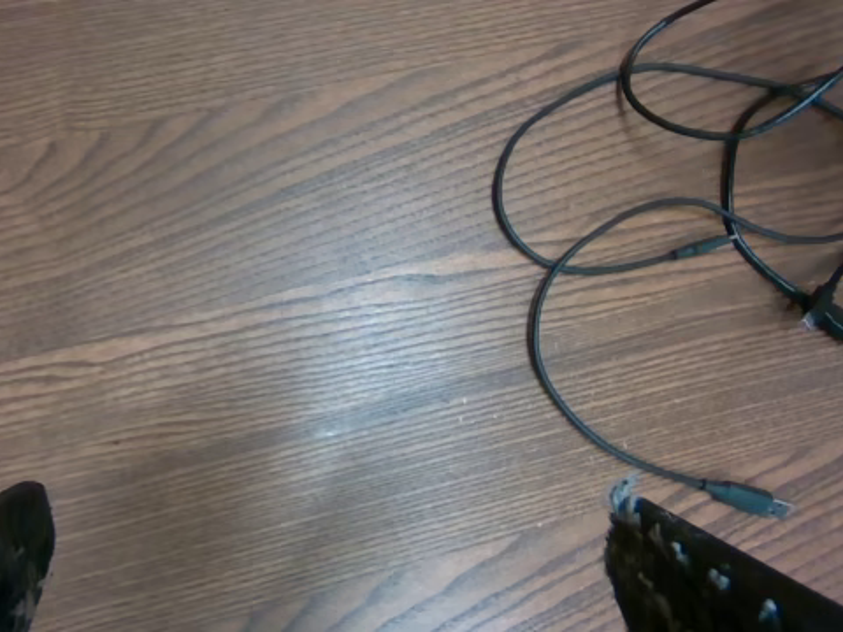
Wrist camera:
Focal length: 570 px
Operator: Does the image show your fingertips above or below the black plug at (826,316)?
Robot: Below.
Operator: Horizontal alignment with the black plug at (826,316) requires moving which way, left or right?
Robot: Right.
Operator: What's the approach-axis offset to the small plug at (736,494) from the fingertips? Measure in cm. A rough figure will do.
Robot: Around 18 centimeters.
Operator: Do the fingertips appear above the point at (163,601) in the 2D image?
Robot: Yes.
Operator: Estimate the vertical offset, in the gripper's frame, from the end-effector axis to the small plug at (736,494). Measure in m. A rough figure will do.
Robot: 0.16 meters down.
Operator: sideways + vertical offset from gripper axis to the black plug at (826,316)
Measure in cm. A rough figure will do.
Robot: 30 centimeters to the right; 8 centimeters down.
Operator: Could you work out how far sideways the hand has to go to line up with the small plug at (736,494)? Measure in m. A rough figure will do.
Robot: 0.23 meters to the right.
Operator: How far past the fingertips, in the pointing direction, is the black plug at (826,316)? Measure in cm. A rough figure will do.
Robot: Around 24 centimeters.
